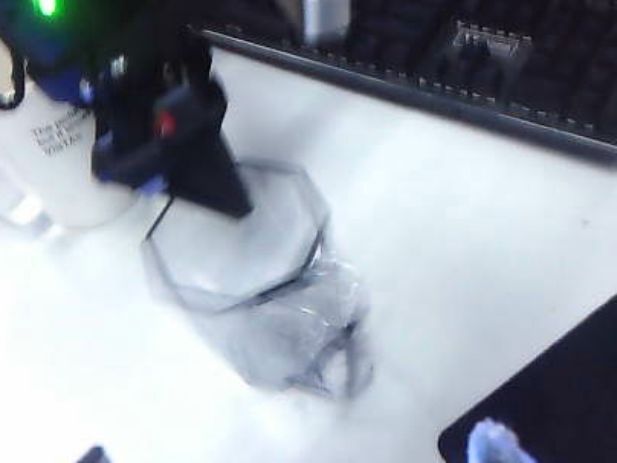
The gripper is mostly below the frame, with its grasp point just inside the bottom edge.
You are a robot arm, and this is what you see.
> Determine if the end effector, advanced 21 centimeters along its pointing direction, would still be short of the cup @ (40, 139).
yes
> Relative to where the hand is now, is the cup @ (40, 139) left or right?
left
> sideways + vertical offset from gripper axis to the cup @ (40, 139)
left by 17.0 centimeters and down by 9.9 centimeters
